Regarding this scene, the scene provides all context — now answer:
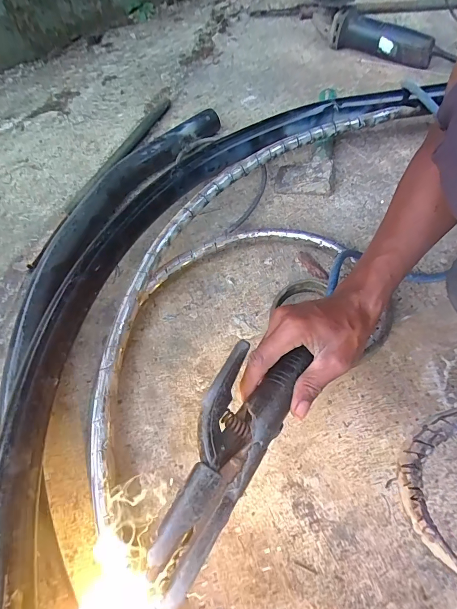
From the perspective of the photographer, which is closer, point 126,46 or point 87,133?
point 87,133

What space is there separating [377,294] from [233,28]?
92.2cm

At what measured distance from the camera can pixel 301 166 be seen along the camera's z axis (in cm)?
58.7

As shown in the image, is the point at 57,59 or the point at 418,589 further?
the point at 57,59

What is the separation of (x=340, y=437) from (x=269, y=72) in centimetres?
77.9

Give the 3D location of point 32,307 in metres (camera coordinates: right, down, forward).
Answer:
(-0.252, 0.004, 0.440)

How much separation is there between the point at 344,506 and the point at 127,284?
1.280 ft

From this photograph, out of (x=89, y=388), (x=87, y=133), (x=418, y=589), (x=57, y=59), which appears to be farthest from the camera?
(x=57, y=59)

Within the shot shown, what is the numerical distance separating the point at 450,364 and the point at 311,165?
1.198ft

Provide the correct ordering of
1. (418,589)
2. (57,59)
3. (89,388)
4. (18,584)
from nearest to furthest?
1. (18,584)
2. (418,589)
3. (89,388)
4. (57,59)

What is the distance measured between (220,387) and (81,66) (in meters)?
0.889

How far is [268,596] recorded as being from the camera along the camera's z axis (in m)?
0.335

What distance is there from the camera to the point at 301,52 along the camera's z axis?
0.828m

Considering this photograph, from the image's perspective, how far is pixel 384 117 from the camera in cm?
57.5

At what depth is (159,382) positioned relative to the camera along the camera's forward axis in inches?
17.31

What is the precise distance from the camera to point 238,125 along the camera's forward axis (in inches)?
27.21

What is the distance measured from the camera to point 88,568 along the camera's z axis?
349 millimetres

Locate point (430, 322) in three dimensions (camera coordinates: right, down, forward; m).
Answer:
(0.267, 0.024, 0.464)

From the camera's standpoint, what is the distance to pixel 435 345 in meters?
0.448

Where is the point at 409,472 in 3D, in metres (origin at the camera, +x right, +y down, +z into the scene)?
(0.147, 0.136, 0.287)

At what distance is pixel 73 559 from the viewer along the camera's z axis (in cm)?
35.4

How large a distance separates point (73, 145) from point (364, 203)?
1.850ft

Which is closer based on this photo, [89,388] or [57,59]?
[89,388]
